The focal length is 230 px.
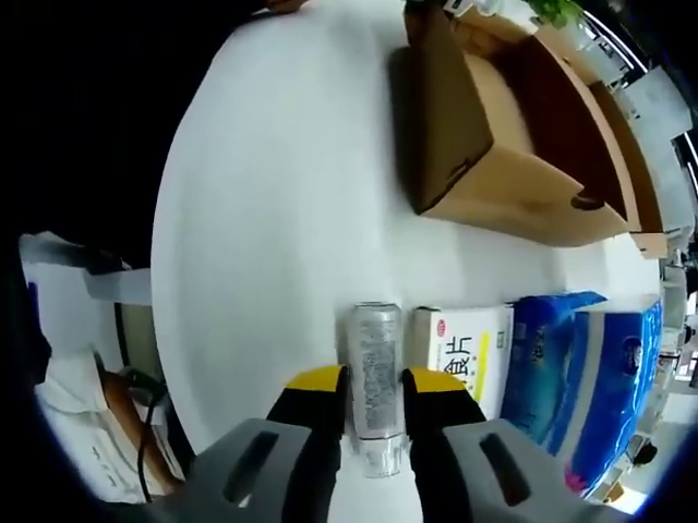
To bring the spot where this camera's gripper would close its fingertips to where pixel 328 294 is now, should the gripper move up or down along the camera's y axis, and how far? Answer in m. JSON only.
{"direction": "up", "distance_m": 0.037}

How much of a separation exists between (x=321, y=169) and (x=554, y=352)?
204 millimetres

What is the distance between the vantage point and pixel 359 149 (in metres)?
0.156

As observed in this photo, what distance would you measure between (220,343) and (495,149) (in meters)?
0.189

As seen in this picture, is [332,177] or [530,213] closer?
[530,213]

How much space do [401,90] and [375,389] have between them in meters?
0.240

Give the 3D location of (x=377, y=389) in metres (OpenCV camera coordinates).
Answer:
(0.006, 0.065, 0.109)

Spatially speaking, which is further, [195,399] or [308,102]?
[308,102]

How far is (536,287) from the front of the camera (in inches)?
6.42

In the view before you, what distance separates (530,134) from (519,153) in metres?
0.206

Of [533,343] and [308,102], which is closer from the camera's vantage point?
[533,343]

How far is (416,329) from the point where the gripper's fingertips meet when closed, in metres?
0.029

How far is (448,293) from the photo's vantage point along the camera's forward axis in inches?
5.99

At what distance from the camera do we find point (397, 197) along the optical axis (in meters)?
0.155

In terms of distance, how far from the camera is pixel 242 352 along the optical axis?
0.431 feet

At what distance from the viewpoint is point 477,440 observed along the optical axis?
49mm

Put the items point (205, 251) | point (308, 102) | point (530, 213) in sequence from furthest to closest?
point (308, 102) → point (205, 251) → point (530, 213)

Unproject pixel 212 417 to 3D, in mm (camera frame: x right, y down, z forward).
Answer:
(-122, 120, 120)

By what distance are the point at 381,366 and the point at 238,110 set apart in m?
0.233

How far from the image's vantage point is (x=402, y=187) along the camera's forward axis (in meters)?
0.156

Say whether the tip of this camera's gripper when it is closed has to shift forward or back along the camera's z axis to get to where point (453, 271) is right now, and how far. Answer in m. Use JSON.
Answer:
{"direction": "forward", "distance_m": 0.027}

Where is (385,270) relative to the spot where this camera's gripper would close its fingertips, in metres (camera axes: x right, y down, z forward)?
(0.001, -0.052, 0.021)

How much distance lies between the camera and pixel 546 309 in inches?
4.62

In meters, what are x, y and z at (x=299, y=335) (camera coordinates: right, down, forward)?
(-0.043, 0.044, 0.138)

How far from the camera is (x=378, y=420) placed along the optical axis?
0.349 ft

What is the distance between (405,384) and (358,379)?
24 millimetres

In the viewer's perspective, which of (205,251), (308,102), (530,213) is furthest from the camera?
(308,102)
